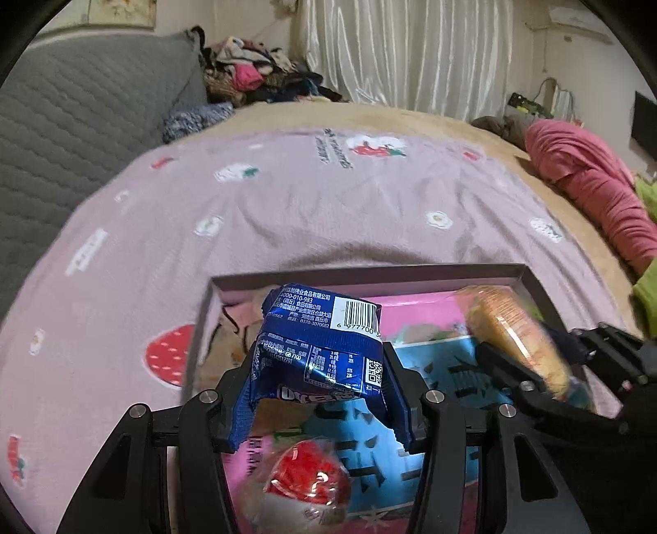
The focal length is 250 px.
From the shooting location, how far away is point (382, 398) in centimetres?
8.6

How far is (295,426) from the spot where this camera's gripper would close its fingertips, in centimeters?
5.8

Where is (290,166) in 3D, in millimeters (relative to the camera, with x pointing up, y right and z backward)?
(184, -54, -375)

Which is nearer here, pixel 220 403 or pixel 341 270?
pixel 220 403

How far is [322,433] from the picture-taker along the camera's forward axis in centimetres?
13.7

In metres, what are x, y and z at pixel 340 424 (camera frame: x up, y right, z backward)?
(-0.089, 0.010, -0.141)

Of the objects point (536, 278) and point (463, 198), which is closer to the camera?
point (536, 278)

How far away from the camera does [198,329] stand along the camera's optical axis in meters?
0.156

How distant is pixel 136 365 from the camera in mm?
154

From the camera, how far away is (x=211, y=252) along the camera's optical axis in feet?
0.776

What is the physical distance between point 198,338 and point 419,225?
0.807 ft

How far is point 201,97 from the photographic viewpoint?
946mm

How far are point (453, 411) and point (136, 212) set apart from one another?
0.419m

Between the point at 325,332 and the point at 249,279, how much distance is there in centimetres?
10.5

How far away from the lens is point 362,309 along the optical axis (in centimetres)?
11.6

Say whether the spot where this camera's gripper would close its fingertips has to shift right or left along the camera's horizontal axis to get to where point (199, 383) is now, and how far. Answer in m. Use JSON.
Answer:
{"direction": "left", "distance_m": 0.071}

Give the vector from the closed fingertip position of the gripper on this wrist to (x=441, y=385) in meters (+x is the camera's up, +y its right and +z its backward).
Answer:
(-0.038, 0.083, -0.025)

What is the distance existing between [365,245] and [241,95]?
1370mm

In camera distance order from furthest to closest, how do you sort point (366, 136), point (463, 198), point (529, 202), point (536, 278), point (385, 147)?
point (366, 136), point (385, 147), point (529, 202), point (463, 198), point (536, 278)

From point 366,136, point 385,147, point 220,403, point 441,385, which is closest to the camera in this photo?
point 220,403

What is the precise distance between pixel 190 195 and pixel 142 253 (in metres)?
0.124

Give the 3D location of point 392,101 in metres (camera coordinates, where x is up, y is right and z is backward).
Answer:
(1.598, 0.606, -1.774)

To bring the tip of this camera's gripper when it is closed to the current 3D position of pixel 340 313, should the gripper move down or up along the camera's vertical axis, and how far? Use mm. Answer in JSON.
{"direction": "up", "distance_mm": 21}

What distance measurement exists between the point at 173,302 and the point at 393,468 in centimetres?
21.5

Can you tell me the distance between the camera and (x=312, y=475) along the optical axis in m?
0.087

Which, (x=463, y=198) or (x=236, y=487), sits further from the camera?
(x=463, y=198)

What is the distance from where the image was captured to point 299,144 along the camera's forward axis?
459 mm
